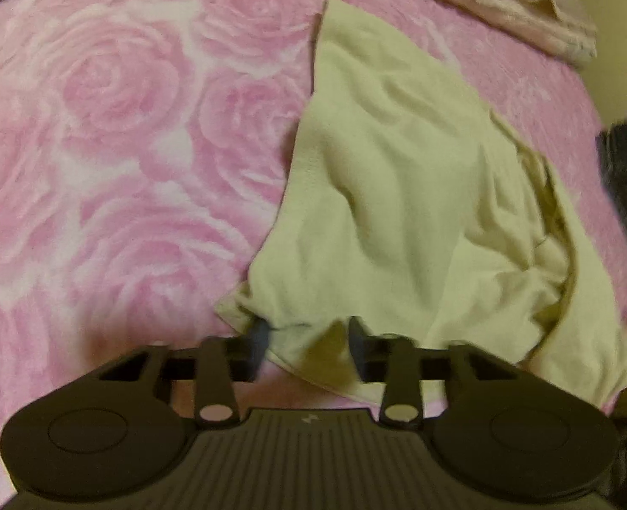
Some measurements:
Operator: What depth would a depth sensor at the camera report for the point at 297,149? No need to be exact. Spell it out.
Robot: six inches
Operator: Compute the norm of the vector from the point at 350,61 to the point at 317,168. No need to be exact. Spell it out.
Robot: four inches
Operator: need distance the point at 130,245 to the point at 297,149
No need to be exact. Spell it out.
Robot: four inches
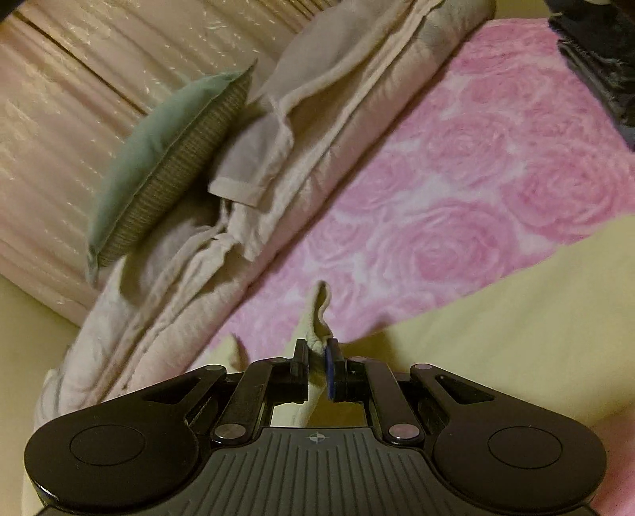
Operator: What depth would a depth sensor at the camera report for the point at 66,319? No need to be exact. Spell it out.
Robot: fifty-three inches
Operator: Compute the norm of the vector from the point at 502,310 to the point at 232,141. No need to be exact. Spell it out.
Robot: sixteen inches
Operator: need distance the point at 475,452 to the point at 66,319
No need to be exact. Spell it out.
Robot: eighty-one inches
